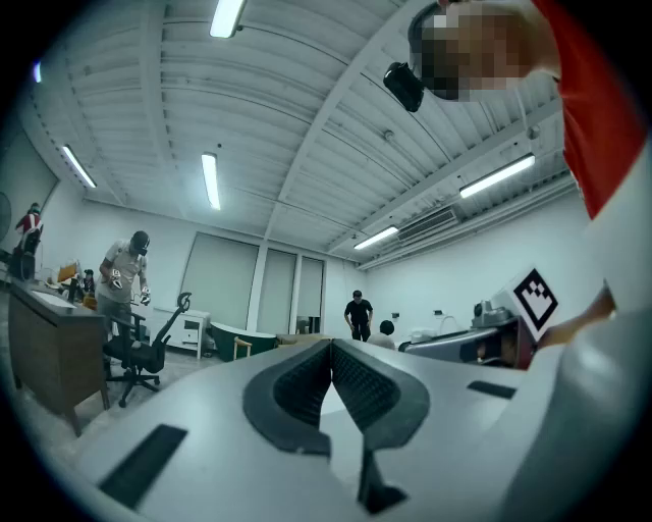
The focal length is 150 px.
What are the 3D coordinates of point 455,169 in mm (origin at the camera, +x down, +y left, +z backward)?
(-1181, -1670, -1477)

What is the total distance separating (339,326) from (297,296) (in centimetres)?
144.8

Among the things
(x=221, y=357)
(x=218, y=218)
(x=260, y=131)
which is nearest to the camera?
(x=260, y=131)

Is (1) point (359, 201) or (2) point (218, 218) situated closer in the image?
(1) point (359, 201)

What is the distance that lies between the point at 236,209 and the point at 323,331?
352.3 cm

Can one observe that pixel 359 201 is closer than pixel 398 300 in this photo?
Yes

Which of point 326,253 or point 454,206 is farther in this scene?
point 326,253

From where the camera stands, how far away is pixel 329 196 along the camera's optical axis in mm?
2467

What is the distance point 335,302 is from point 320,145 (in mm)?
3638

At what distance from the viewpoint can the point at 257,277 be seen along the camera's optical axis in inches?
132.69

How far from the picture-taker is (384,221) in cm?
302.0

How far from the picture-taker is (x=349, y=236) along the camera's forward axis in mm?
3378

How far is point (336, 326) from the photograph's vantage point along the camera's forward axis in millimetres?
3983

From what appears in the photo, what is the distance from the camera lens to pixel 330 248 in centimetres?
401.7

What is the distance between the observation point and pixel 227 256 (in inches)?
127.28

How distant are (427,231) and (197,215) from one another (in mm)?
4991

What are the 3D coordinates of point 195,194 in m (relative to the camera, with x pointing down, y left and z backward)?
(-1.274, 2.535, -2.277)

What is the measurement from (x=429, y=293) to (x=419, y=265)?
0.708 meters

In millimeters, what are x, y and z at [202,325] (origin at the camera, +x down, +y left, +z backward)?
(1157, 2213, -2160)

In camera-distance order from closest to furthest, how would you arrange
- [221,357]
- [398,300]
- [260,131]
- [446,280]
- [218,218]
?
[260,131], [221,357], [446,280], [218,218], [398,300]

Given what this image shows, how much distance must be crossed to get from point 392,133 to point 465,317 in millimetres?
3229

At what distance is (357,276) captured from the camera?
4.766 metres

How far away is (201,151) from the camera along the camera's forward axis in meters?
1.496
